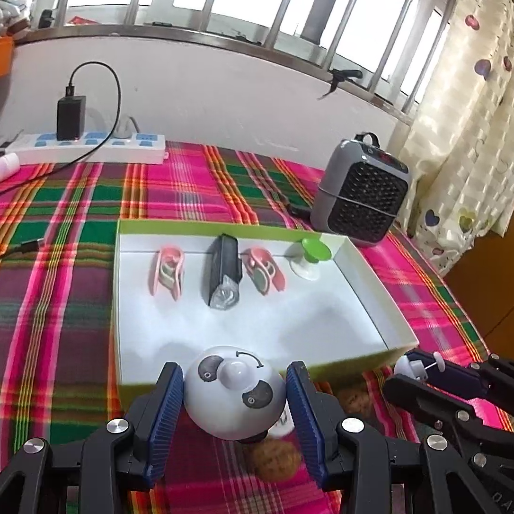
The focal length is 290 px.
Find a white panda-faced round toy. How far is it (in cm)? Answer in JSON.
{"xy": [234, 397], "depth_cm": 10.8}
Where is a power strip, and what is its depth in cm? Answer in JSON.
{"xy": [91, 146], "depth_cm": 33.6}
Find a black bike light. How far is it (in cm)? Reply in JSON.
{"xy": [223, 271], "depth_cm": 22.1}
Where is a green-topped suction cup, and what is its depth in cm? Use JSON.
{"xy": [312, 254], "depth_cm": 26.8}
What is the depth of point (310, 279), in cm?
28.7
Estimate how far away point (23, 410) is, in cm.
13.4
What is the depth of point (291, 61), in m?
0.44
